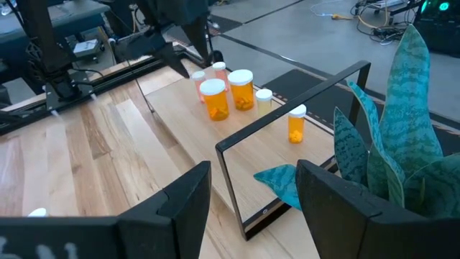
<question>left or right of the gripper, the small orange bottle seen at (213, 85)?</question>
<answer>left</answer>
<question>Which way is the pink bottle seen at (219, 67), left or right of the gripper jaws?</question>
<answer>left</answer>
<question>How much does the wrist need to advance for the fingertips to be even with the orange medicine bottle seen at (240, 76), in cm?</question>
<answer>32.6</answer>
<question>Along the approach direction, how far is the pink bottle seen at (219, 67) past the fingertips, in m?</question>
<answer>0.397</answer>
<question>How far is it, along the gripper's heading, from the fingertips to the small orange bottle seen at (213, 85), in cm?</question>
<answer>30.9</answer>
